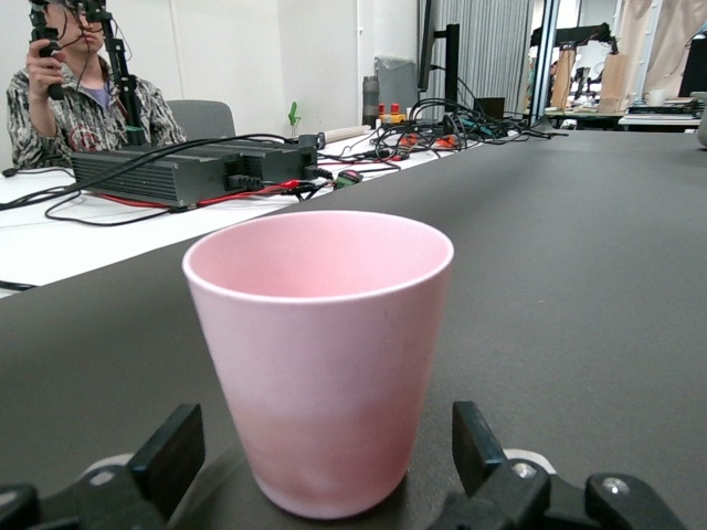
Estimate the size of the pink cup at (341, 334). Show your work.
Real size ≈ 9.8 cm
Edges: (303, 212), (391, 492)
Apparent size = √((391 − 303)² + (492 − 212)²) = 294 px
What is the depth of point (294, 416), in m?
0.11
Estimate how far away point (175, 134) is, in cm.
152.1
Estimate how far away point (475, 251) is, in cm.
35.9
